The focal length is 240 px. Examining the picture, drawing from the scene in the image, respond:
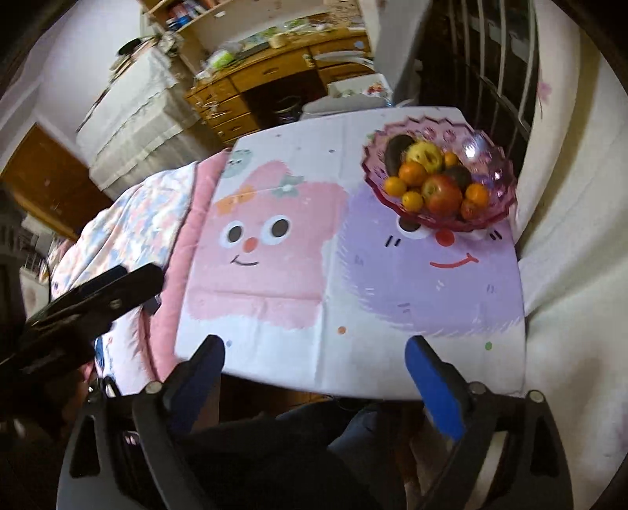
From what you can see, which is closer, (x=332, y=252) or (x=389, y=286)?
(x=389, y=286)

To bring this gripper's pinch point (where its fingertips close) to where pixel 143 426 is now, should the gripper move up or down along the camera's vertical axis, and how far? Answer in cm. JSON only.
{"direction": "down", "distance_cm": 1.7}

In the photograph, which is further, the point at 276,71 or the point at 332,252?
the point at 276,71

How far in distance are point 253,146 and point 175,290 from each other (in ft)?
1.694

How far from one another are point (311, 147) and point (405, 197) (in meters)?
0.313

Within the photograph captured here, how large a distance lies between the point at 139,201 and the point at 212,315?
1.036 meters

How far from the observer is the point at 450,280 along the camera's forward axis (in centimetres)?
32.7

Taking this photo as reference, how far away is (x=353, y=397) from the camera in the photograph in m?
0.317

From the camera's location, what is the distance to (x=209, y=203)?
80.3 cm

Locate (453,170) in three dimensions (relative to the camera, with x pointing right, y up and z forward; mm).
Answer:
(239, 172, 336)

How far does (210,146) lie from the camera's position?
148.3 centimetres

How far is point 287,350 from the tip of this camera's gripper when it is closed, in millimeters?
265

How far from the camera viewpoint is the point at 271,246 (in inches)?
18.00

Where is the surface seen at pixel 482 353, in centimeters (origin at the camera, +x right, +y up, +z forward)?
(24.4, -12.1, 27.3)

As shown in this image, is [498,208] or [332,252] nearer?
[498,208]

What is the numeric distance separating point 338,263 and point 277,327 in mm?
149

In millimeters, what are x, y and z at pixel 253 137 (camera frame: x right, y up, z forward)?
(-186, 407, 637)

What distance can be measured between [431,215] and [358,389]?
28.2 centimetres

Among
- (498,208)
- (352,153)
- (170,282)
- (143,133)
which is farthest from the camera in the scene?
(143,133)

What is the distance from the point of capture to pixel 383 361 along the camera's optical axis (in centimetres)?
32.1

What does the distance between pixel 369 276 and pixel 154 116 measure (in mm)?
1731

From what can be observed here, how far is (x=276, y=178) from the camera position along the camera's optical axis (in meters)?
0.527

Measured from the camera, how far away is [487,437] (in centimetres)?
4.9

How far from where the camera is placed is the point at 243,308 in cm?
42.8

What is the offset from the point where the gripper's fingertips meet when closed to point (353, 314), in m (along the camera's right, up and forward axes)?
(0.058, -0.032, 0.231)

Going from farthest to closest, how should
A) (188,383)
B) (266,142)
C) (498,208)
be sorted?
(266,142)
(498,208)
(188,383)

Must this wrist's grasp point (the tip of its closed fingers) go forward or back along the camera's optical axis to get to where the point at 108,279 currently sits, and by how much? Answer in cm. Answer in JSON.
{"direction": "forward", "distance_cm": 3.0}
